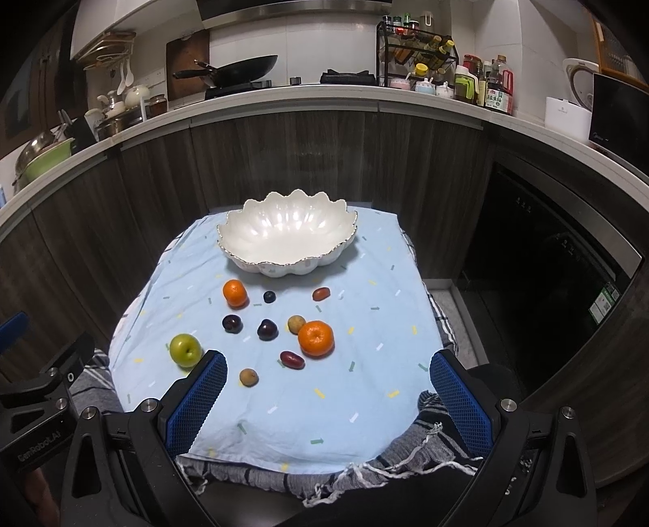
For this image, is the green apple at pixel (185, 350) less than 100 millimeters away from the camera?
No.

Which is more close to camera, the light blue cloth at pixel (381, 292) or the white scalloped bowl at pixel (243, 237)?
The light blue cloth.

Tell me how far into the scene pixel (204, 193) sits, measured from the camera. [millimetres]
770 millimeters.

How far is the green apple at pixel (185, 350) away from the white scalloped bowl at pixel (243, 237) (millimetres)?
303 millimeters.

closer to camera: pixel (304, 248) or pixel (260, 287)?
Pixel (260, 287).

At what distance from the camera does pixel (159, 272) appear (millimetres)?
458 millimeters.

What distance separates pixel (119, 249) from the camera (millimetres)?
733 millimeters.

